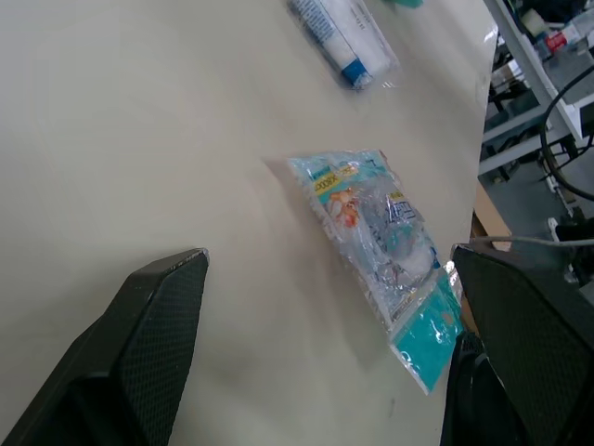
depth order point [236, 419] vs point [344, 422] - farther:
point [344, 422]
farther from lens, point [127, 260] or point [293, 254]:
point [293, 254]
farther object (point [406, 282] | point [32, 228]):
point [406, 282]
